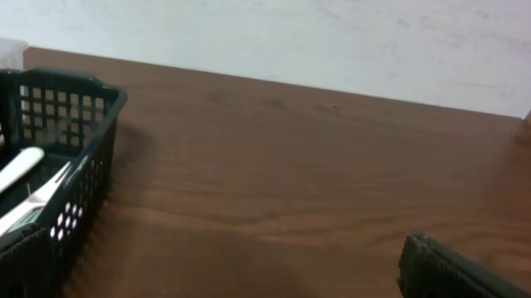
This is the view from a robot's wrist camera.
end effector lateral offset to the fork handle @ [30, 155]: Left: 7.5 inches.
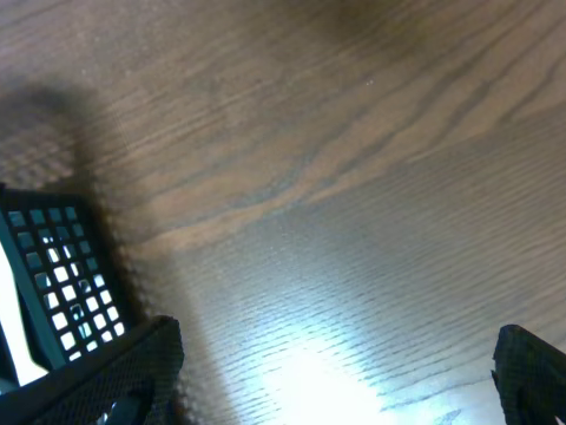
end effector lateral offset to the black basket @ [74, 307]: Left: 6.2 inches.
